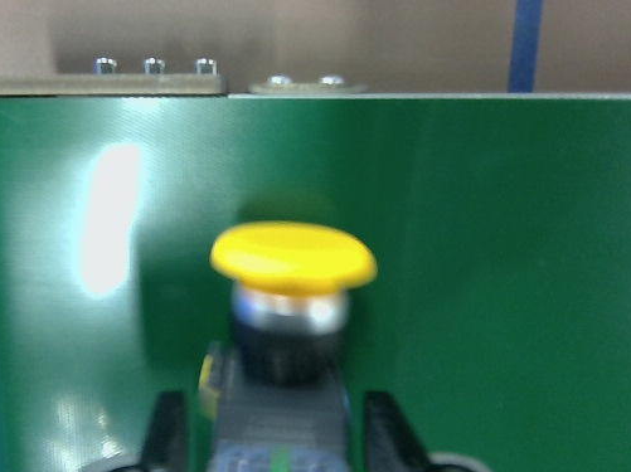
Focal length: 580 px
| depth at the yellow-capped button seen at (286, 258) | 6.1 in |
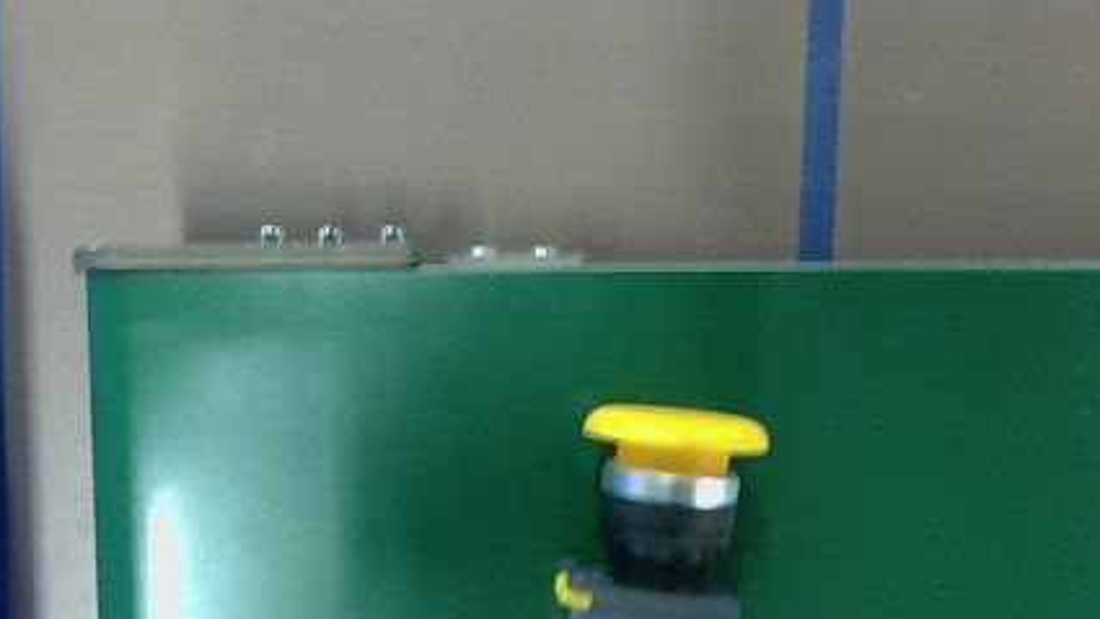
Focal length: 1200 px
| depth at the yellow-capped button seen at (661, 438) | 11.0 in |
